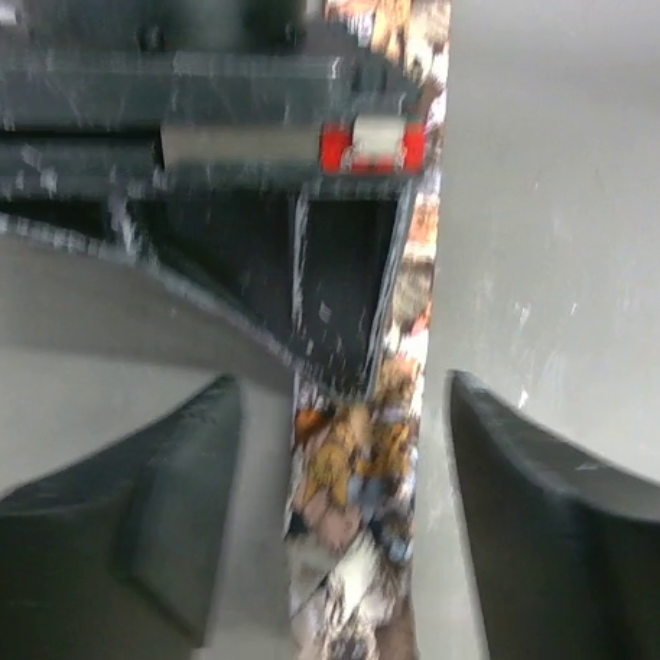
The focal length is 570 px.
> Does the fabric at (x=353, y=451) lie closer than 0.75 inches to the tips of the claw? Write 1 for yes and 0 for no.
0
